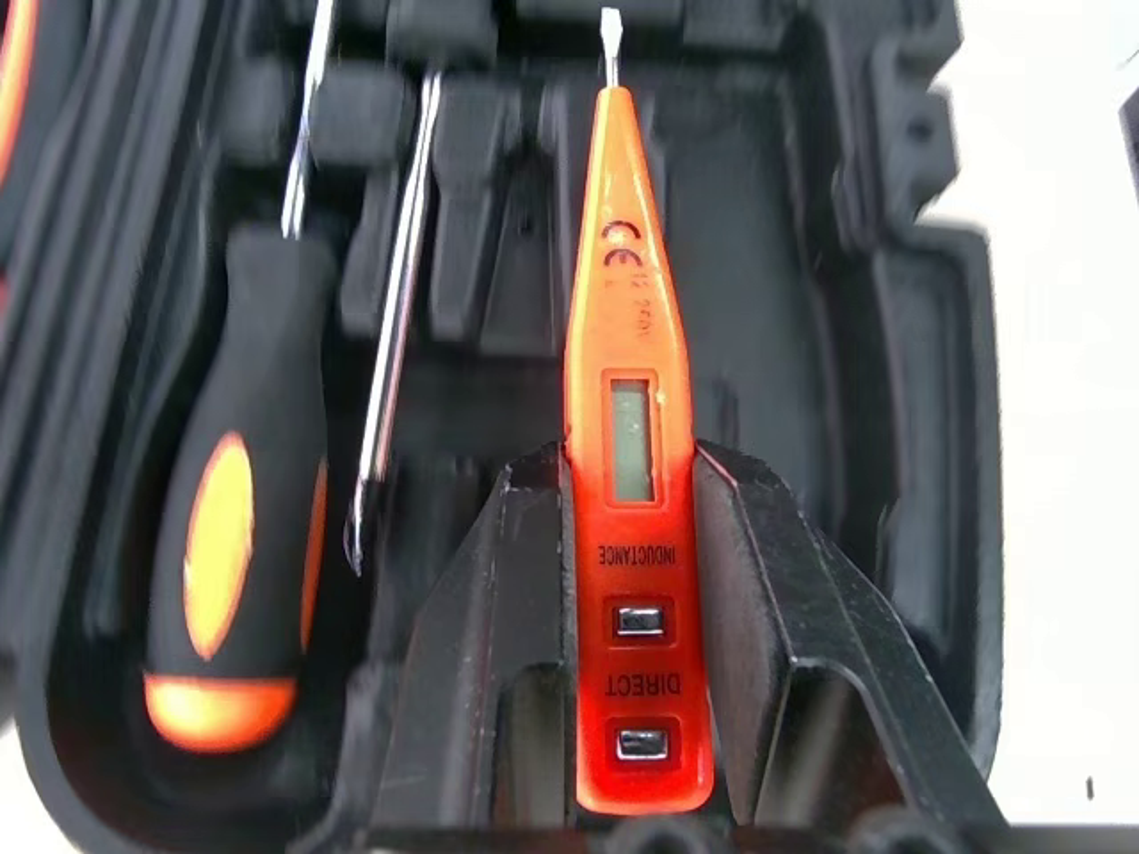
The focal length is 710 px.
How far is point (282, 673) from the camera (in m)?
0.104
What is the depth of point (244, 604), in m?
0.101
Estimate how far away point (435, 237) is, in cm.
12.4
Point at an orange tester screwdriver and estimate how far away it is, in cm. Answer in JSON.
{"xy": [632, 463], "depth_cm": 8.9}
